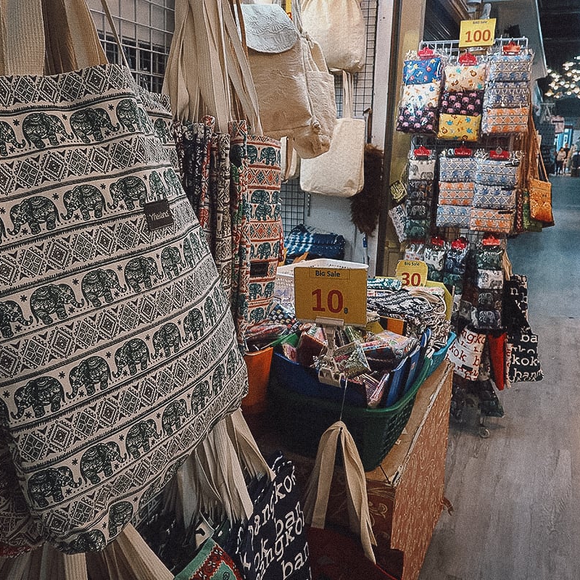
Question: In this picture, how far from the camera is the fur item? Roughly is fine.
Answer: About 199 centimetres.

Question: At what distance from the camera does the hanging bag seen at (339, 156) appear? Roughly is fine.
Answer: 186 centimetres from the camera.

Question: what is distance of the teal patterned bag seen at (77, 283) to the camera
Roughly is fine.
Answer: That's 62 centimetres.

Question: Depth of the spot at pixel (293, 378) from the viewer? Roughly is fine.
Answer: Somewhere near 107 centimetres.

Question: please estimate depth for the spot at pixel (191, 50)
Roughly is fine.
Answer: Somewhere near 87 centimetres.

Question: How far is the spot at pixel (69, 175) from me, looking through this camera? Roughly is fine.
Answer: About 62 centimetres.

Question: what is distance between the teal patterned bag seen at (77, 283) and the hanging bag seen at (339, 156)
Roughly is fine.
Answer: Best guess: 134 centimetres.

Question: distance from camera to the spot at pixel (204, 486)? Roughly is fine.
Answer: 84 centimetres from the camera.

